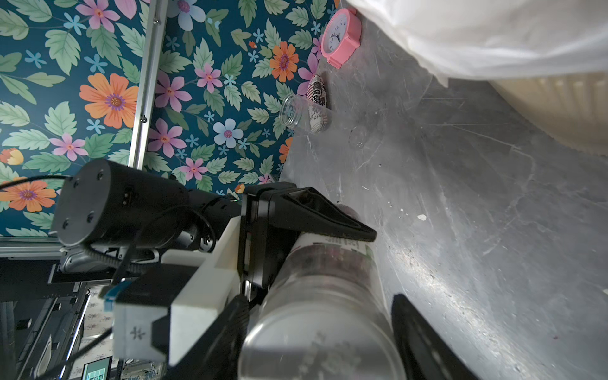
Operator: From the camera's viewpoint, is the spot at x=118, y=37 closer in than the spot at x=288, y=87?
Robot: Yep
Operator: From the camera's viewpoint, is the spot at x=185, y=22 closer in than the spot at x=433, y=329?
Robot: Nope
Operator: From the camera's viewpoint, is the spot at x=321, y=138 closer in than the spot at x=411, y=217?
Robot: Nope
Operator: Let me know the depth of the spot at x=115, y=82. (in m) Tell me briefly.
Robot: Along the camera's viewing axis, the spot at x=115, y=82 is 0.499 metres out.
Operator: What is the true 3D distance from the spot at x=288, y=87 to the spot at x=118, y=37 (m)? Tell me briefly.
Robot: distance from the spot at x=288, y=87 to the spot at x=118, y=37 is roughly 0.412 metres
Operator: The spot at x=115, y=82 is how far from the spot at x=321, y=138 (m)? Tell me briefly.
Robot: Measured in 3D, the distance from the spot at x=321, y=138 to the spot at x=115, y=82 is 0.506 metres.
